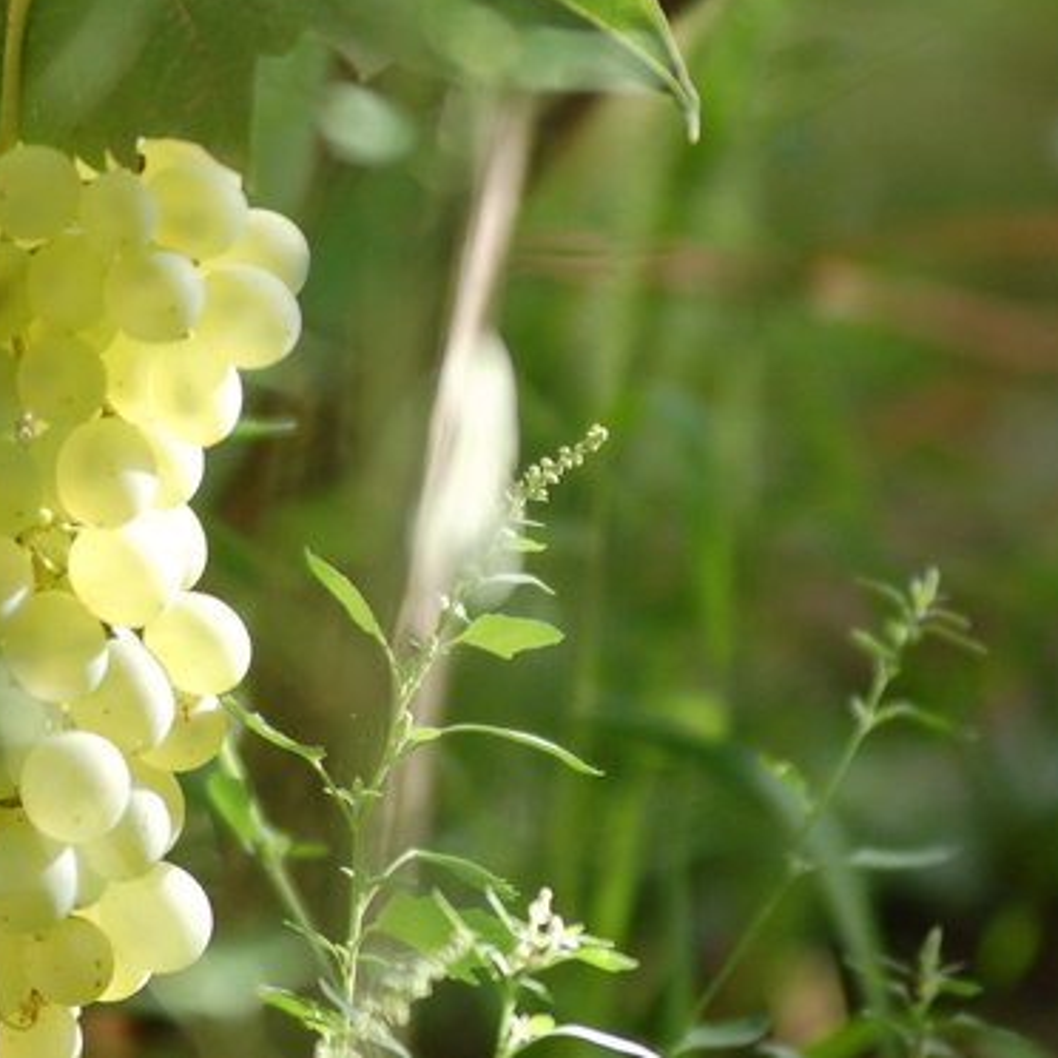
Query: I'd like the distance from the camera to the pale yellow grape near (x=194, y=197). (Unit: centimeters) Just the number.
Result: 42
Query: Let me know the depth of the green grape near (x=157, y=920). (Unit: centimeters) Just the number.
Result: 42
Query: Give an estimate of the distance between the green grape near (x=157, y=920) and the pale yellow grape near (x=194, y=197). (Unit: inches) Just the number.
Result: 3
